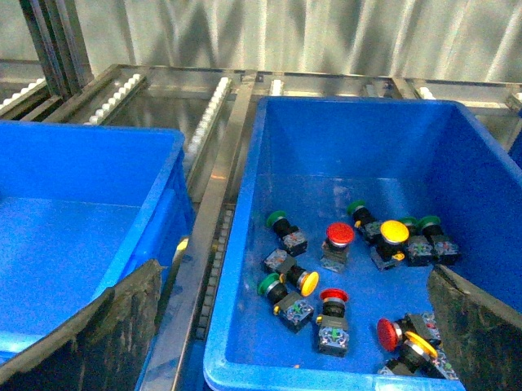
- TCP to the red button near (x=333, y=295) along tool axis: 24.2 cm.
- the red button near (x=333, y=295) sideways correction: Right by 9.1 cm.
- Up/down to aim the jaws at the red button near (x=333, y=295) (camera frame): Down.
